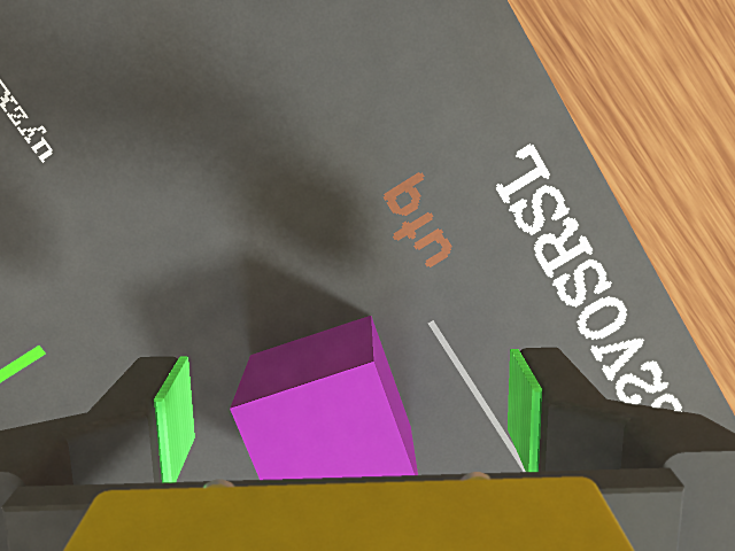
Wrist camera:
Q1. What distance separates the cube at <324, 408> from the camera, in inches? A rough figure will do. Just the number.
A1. 7

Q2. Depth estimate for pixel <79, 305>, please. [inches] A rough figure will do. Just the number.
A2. 8

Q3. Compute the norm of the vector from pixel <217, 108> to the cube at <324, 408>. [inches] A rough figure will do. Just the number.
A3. 3

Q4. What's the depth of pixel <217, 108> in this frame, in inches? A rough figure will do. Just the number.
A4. 7

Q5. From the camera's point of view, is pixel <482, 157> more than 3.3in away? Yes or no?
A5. Yes.

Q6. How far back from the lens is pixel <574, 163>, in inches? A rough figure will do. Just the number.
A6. 8

